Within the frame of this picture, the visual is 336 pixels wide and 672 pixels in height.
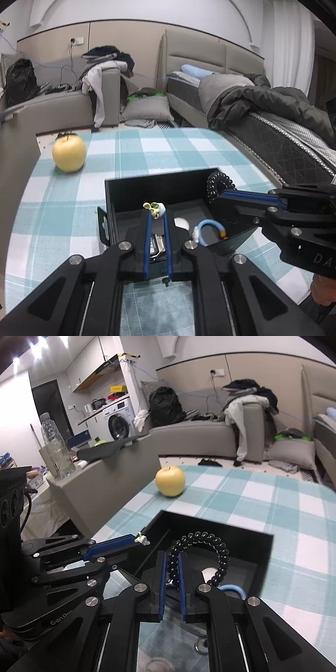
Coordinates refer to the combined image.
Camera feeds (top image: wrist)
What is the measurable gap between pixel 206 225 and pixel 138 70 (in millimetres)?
1915

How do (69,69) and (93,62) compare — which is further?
(69,69)

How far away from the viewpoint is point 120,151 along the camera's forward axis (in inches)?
14.86

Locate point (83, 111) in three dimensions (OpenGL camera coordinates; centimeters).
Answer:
(-66.5, 46.0, -108.5)

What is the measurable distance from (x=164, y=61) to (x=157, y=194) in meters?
1.827

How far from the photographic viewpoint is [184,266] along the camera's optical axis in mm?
66

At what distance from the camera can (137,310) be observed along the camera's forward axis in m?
0.124

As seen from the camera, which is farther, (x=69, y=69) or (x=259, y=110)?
(x=69, y=69)

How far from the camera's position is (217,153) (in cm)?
43.7

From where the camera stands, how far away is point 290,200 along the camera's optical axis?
3.85 inches

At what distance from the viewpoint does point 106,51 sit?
1047 millimetres

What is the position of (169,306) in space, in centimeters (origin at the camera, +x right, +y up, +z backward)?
(0.6, -16.1, -13.4)

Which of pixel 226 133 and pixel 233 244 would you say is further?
pixel 226 133

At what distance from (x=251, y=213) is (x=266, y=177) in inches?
14.25

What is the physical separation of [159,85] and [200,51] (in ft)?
2.377

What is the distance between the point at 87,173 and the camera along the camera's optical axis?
297 millimetres

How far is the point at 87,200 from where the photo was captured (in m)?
0.244
